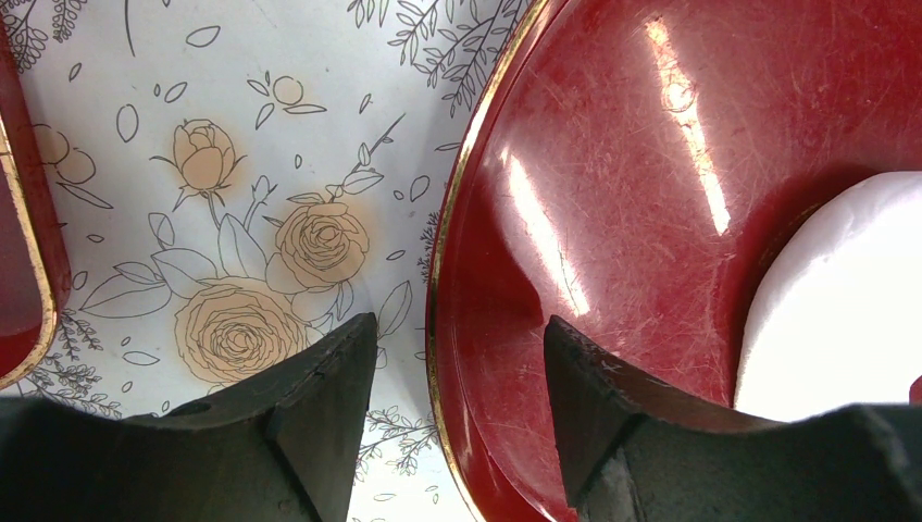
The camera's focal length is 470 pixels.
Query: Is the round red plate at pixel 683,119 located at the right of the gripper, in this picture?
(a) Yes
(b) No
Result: a
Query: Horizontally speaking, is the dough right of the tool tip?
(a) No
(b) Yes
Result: b
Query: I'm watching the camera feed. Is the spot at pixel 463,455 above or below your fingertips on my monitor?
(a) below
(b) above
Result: a
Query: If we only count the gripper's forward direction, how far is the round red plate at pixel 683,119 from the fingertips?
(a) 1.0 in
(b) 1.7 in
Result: b
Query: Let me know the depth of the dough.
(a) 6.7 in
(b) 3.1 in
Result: a
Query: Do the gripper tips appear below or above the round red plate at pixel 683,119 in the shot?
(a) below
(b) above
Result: a
